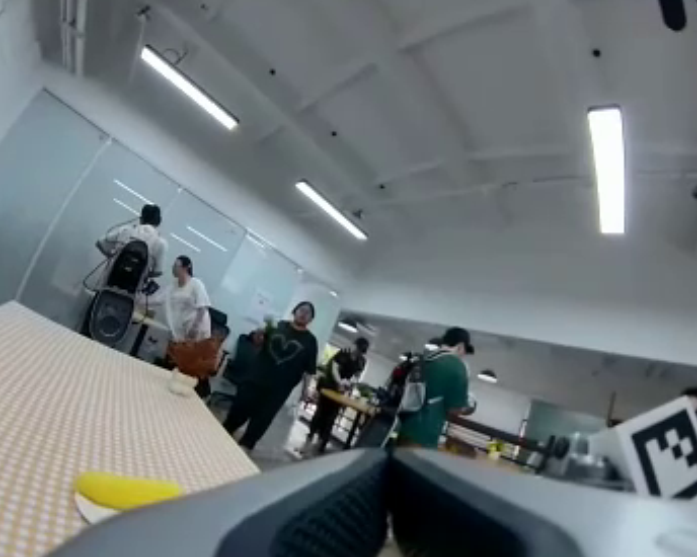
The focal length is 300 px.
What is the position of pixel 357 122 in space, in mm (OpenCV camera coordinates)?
(86, -1905, 3525)

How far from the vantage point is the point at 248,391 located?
2.707 meters

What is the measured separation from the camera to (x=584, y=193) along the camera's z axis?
2.876 metres

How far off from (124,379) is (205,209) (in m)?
3.500

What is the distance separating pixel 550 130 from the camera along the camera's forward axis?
247.5 cm

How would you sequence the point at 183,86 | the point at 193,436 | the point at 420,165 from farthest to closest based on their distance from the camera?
the point at 420,165, the point at 183,86, the point at 193,436

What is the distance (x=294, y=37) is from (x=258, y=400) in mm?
3593

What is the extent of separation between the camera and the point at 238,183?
4.216m

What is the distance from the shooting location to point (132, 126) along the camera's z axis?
3.250 m

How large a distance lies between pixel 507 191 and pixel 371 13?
8.339 feet

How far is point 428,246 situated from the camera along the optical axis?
4892 mm

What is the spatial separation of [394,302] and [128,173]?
4.129 meters

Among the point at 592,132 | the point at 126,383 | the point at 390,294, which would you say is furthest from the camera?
the point at 390,294

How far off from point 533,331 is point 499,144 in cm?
219.4

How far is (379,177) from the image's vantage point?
4.252 metres

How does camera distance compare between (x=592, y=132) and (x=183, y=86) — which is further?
(x=183, y=86)

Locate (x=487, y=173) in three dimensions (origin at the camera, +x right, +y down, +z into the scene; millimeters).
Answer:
(1639, -1288, 3354)

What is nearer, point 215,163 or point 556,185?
point 556,185

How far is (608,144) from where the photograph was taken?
4.571ft

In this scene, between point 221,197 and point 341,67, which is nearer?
point 341,67

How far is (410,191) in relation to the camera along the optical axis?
4.364 meters

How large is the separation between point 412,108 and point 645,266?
124.58 inches

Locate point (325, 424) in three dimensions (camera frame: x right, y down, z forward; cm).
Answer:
(-31.3, 180.8, 356.3)
